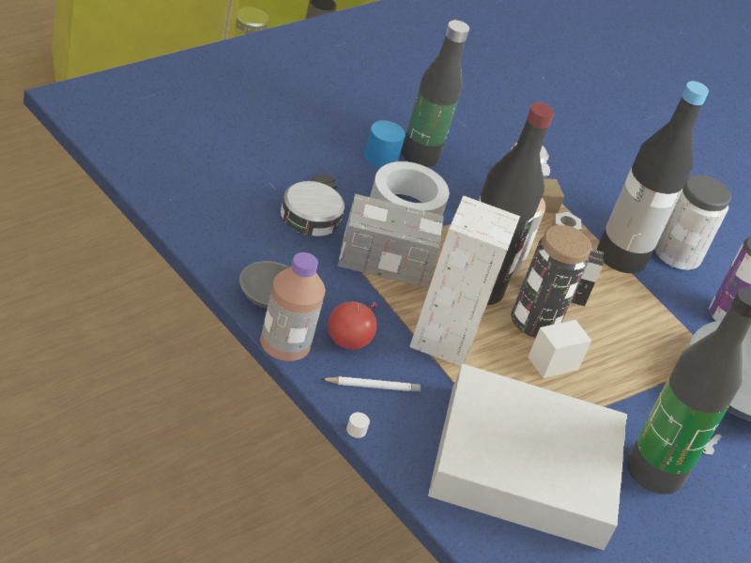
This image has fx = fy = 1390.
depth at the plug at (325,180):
2.00 m
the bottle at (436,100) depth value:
2.00 m
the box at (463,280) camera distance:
1.70 m
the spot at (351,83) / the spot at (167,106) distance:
0.31 m
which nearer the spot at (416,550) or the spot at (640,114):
the spot at (640,114)
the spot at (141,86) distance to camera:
2.08 m
